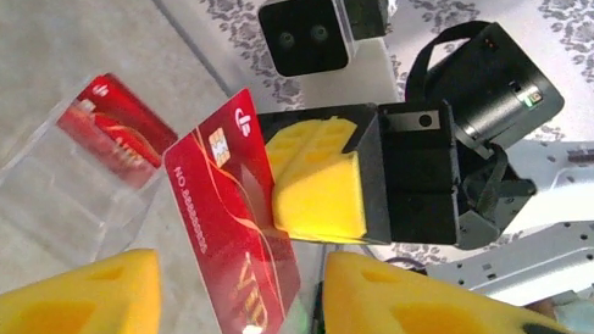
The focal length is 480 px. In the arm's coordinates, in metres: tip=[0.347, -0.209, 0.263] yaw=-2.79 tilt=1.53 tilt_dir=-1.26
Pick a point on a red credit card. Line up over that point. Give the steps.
Red credit card: at (217, 168)
Where the gripper would land: below the image
Error right in the image ≈ 0.006 m
Error up in the image ≈ 0.052 m
Image right, in the arm's axes = (cos(yaw), sin(yaw)) = (cos(-2.79), sin(-2.79)) = (-0.939, -0.344)
Image up, in the arm's axes = (-sin(yaw), cos(yaw)) = (0.344, -0.939)
Move = error right · image right + error up · image up = 0.006 · (-0.939, -0.344) + 0.052 · (0.344, -0.939) = (0.012, -0.051) m
New position = tip + move = (0.347, -0.209) + (0.012, -0.051) = (0.359, -0.260) m
Length of the move = √(0.012² + (-0.051)²) = 0.052 m
Lined up already (within 0.02 m)? 0.052 ≥ 0.02, so no
